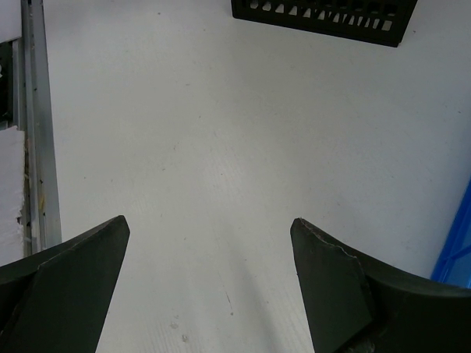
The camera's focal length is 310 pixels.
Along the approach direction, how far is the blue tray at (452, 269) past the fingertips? Roughly 2.6 cm.
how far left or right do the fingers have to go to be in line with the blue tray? 19.4 cm right.
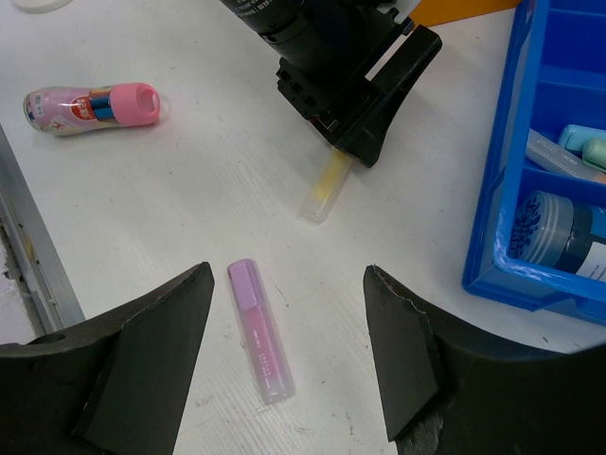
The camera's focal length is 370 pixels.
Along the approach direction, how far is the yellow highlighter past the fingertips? Roughly 16.2 cm.
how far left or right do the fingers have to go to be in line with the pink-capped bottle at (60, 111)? 24.5 cm left.
